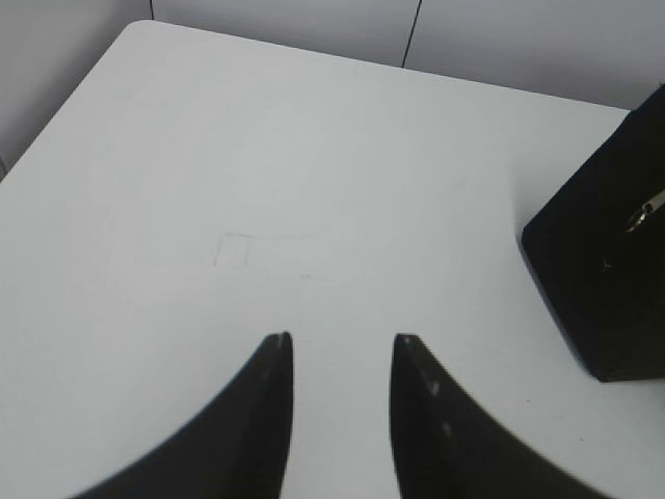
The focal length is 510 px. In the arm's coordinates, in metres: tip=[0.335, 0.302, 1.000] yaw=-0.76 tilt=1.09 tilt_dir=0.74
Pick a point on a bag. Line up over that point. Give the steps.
Bag: pixel (608, 270)
Going straight down, the gripper lands: below the picture
Offset right in the picture: about 0.222 m
Offset up in the picture: about 0.178 m
Picture right, in the arm's axes = (cos(yaw), sin(yaw)) = (cos(-0.76), sin(-0.76)) = (0.725, -0.689)
Picture up, in the arm's axes = (-sin(yaw), cos(yaw)) = (0.689, 0.725)
Move = offset right * picture right + offset up * picture up = 0.222 * (0.725, -0.689) + 0.178 * (0.689, 0.725) = (0.284, -0.024) m
Goal = tip + move = (0.335, 0.302) + (0.284, -0.024) = (0.619, 0.278) m
Length of the move = sqrt(0.284^2 + (-0.024)^2) = 0.285 m
Lined up already (within 0.02 m)? 0.285 >= 0.02, so no
